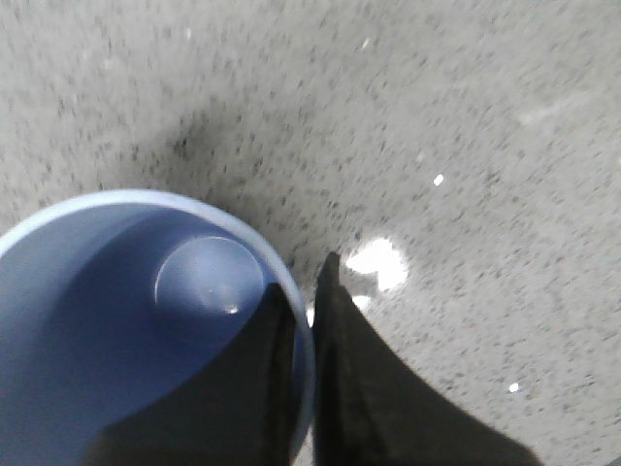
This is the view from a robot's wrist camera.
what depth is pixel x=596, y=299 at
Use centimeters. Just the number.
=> 22.8
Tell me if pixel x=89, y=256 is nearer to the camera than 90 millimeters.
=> No
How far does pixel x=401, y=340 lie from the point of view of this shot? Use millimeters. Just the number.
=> 223
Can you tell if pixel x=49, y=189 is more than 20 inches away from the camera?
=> No
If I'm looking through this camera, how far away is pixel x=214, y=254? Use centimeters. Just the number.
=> 20.2
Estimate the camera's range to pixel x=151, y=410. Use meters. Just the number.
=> 0.065
